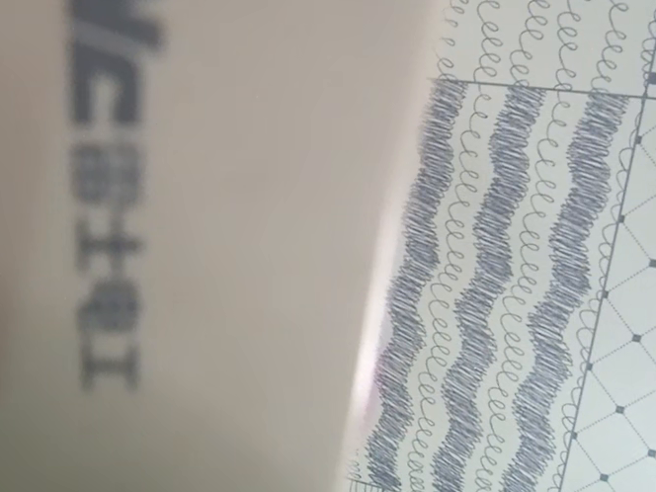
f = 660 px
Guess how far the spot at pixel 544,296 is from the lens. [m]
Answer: Approx. 0.641 metres.
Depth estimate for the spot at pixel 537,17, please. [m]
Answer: Approx. 0.590 metres.
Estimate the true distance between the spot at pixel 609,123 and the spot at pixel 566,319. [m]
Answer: Approx. 0.154 metres.
